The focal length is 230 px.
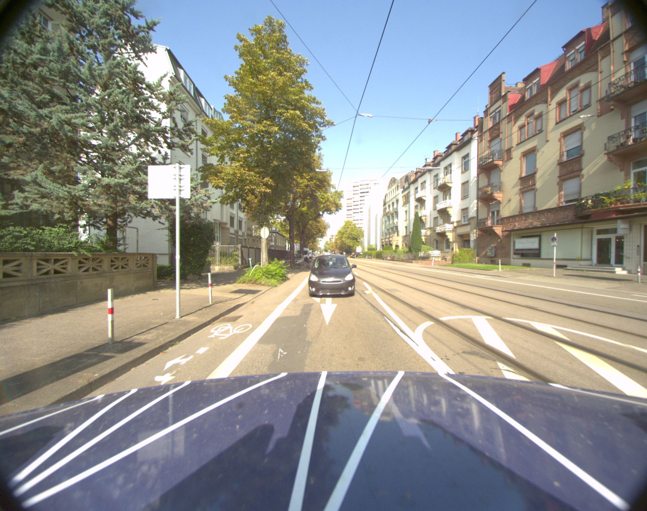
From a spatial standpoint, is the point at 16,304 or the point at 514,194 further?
the point at 514,194

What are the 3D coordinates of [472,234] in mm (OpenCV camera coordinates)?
(18394, -2864, 28309)

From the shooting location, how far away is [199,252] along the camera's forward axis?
1136cm

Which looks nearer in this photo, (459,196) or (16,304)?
(16,304)

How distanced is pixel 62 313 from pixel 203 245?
6.30 metres

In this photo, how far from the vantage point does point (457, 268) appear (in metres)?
22.1

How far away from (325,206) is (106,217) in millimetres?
24766

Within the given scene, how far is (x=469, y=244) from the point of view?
31.4 meters

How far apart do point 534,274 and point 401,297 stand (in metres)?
14.6

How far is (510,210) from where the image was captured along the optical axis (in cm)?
2302

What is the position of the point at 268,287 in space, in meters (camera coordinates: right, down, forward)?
(-2.69, 1.43, 10.94)

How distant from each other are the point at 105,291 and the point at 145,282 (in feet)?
5.44

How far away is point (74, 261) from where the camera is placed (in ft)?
19.5

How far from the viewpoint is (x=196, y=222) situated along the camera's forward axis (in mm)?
9184

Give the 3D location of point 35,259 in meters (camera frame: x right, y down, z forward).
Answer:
(-6.93, 0.04, 5.45)

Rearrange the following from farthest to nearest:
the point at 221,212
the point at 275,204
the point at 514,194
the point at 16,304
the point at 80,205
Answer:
the point at 221,212 > the point at 514,194 > the point at 275,204 > the point at 80,205 > the point at 16,304

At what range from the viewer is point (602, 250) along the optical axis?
17.8 m

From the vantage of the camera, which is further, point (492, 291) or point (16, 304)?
point (492, 291)

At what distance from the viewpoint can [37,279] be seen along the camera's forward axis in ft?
17.1

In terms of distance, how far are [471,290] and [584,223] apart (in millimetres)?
14633

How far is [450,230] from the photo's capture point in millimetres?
33189

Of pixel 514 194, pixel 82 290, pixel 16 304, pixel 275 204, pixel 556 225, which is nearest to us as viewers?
pixel 16 304

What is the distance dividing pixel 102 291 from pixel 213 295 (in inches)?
123
